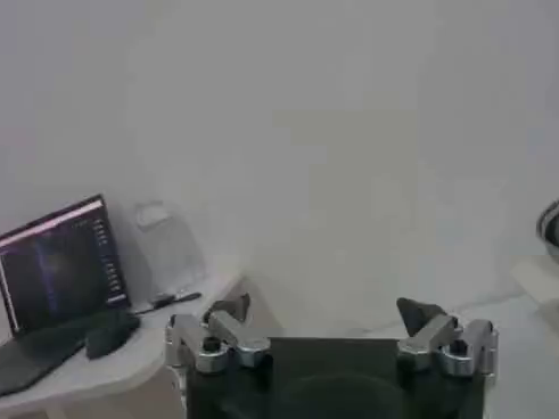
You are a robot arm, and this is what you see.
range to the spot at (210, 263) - 0.847m.
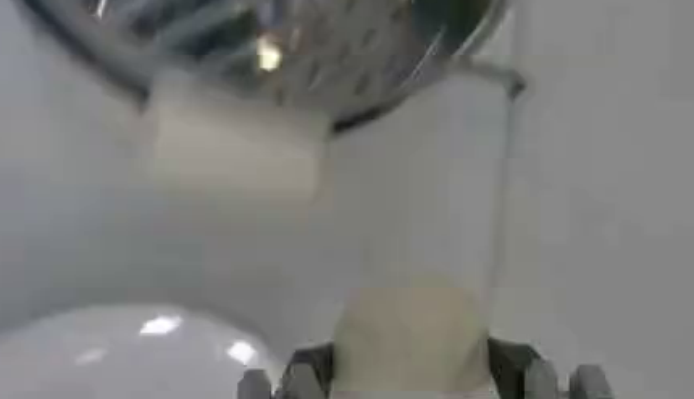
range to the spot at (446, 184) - 0.525m.
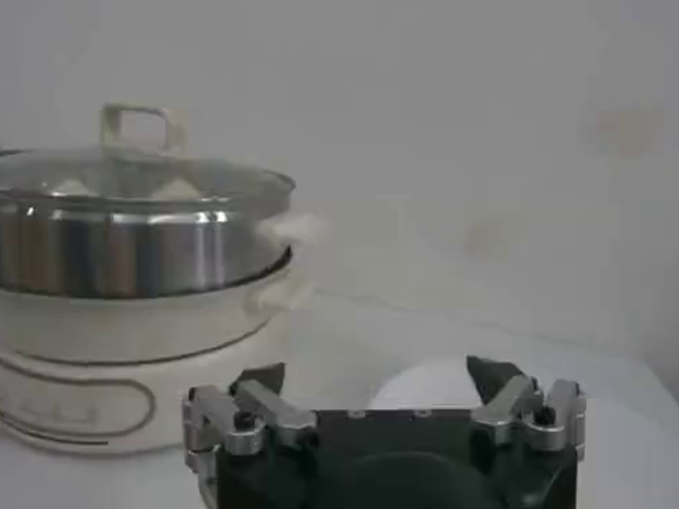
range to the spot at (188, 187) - 0.377m.
